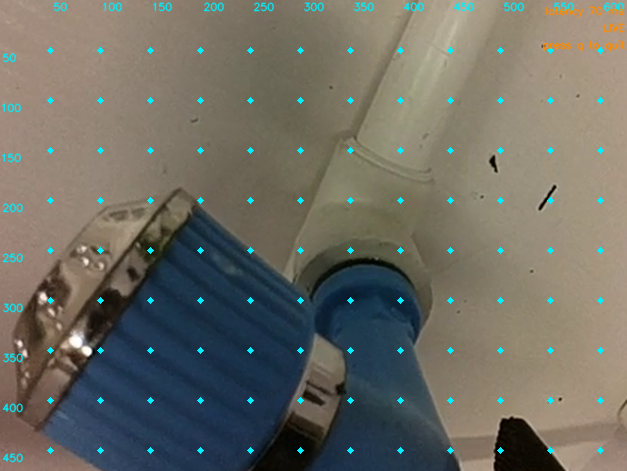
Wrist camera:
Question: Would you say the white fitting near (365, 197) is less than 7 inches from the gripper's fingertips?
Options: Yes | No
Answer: Yes

